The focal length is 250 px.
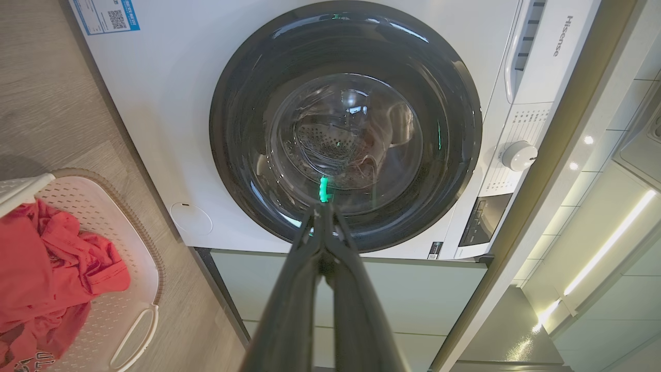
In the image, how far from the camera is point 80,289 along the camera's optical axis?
0.382 metres

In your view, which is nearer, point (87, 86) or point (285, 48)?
point (285, 48)

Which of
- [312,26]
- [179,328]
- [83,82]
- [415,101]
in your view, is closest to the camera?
[312,26]

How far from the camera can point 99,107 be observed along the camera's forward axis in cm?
47.8

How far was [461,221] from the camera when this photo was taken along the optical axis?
1.770 feet

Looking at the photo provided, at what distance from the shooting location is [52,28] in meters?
0.389

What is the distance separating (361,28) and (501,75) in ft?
0.728

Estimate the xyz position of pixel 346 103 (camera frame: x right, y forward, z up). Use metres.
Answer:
(0.030, 0.450, 0.133)

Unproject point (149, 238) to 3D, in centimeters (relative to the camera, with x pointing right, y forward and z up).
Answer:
(-31.0, 43.0, -10.4)

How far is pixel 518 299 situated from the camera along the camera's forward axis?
1.424m

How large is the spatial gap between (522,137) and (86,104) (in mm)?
786

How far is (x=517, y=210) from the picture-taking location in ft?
1.767

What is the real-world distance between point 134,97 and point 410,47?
1.634 ft

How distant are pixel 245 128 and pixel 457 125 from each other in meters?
0.352

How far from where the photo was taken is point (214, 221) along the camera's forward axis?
629mm

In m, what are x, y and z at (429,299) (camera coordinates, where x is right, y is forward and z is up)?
(0.300, 0.745, -0.363)

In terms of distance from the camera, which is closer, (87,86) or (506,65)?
(506,65)

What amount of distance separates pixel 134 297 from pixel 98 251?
104 mm

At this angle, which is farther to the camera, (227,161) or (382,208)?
(382,208)

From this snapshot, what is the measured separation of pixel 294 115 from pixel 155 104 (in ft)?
0.874

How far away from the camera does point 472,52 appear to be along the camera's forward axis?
1.171 feet

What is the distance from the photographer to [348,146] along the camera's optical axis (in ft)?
1.632

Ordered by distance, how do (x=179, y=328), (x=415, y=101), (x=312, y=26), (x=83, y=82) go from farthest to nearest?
(x=179, y=328) > (x=83, y=82) > (x=415, y=101) > (x=312, y=26)
